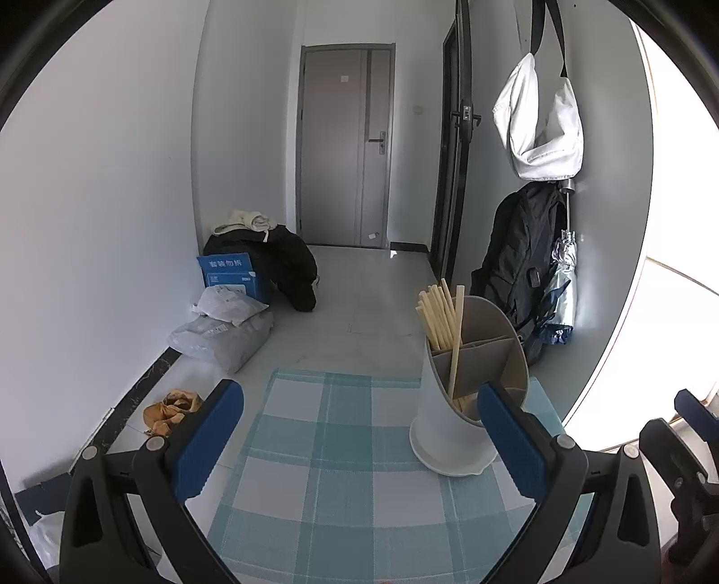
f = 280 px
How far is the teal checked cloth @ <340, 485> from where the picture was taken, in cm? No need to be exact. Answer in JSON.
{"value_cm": 25}
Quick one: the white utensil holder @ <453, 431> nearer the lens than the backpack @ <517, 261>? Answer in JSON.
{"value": true}
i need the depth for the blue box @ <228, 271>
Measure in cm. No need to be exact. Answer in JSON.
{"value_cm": 120}
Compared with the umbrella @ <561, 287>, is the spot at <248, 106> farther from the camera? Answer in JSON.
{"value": true}
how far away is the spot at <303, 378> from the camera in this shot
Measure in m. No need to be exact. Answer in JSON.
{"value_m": 0.41}
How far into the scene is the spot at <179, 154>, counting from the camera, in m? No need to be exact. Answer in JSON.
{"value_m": 0.86}
